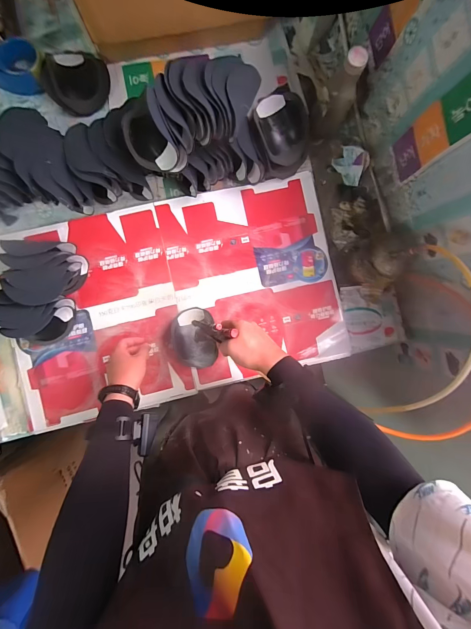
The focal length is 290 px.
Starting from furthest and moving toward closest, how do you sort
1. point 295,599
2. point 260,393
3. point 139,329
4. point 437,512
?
point 139,329, point 260,393, point 437,512, point 295,599

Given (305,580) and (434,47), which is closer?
(305,580)

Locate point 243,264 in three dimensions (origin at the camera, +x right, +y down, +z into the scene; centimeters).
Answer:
(2.1, -12.6, 71.7)

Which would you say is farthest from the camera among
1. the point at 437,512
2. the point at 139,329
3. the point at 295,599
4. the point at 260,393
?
the point at 139,329

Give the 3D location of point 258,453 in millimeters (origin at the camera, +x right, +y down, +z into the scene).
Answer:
(34, 206, 424)

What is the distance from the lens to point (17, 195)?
647mm

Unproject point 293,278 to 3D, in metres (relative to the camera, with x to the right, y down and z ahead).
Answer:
(0.147, -0.091, 0.727)

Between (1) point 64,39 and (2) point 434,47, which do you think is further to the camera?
(1) point 64,39

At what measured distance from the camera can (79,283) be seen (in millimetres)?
675

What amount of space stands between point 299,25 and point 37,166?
2.414 feet

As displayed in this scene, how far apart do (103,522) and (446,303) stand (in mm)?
738

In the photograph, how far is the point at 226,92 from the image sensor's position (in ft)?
1.73

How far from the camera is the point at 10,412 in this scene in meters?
0.68

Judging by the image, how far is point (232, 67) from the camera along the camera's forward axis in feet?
1.73

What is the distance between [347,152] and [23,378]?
95.7 cm

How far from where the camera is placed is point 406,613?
19.7 centimetres

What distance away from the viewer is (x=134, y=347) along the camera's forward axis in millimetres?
611

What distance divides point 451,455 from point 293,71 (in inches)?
40.32

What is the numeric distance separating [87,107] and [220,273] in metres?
0.52

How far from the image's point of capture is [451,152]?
0.53m

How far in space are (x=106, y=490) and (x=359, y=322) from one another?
2.118ft

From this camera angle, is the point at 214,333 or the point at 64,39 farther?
the point at 64,39

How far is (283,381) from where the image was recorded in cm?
43.9
